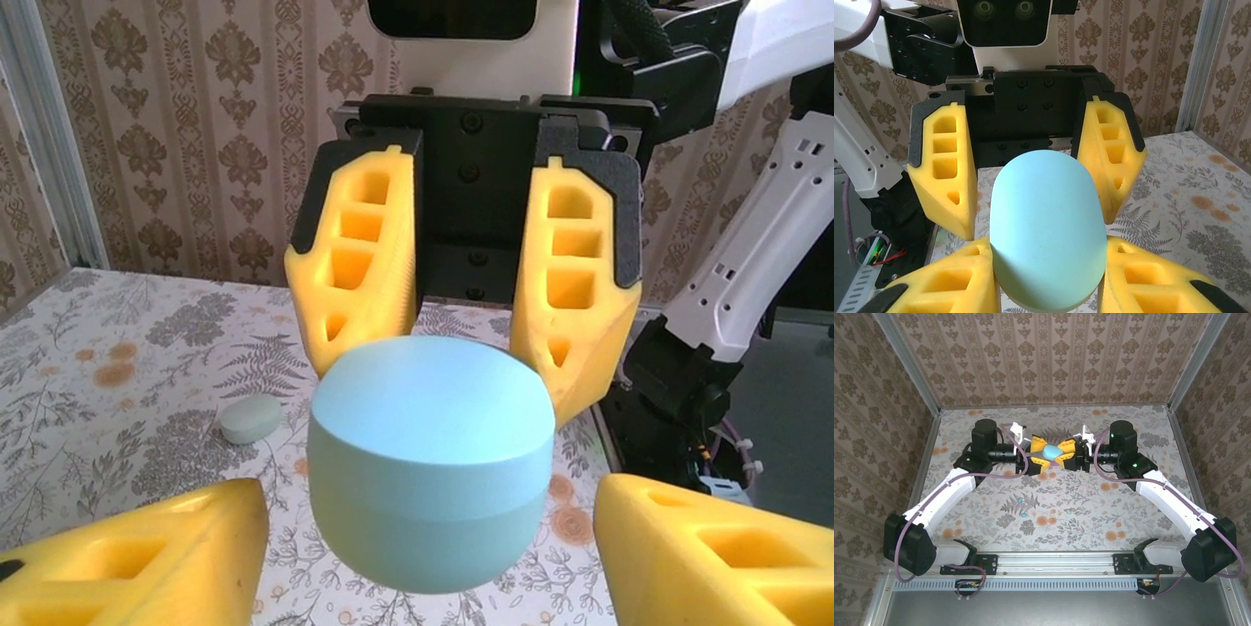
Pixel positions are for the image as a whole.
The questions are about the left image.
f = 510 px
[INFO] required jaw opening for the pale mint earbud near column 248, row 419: 6 centimeters.
